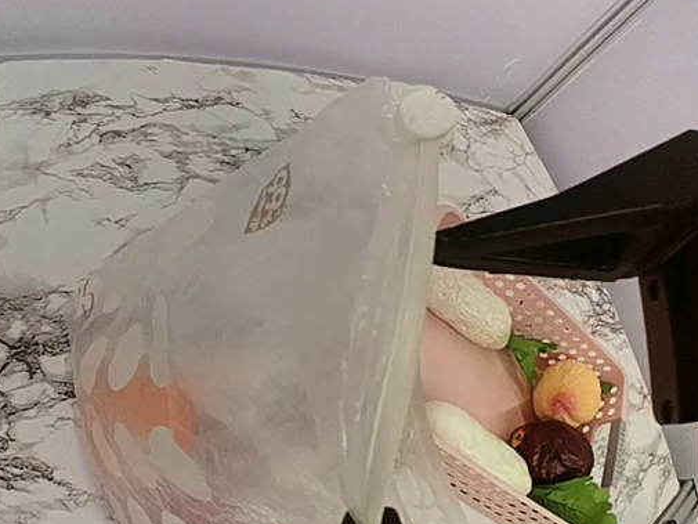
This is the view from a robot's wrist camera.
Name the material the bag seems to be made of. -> translucent plastic or silicone
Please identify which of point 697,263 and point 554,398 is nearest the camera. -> Looks like point 697,263.
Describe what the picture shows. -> A black gripper is by a translucent bag with an orange patch showing through, in front of a pink perforated basket of produce-like items on a white marbled surface.
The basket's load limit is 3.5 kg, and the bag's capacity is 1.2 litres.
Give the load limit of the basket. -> 3.5 kg
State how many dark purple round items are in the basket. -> one
